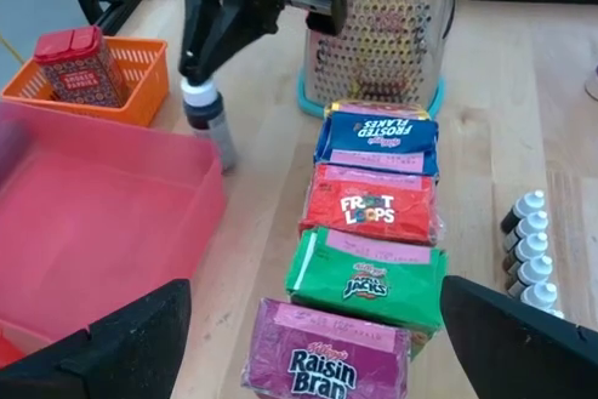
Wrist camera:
Should the camera pan right to bring the red block-shaped container at (60, 214) to the centre of the shot?
[a] no
[b] yes
a
If the gripper must move away from the tiny bottle at (529, 205), should it shift left or right in this view?
[a] left
[b] right
a
From the camera's view, is it false that the tiny bottle at (529, 205) is to the right of the gripper?
[a] yes
[b] no
b
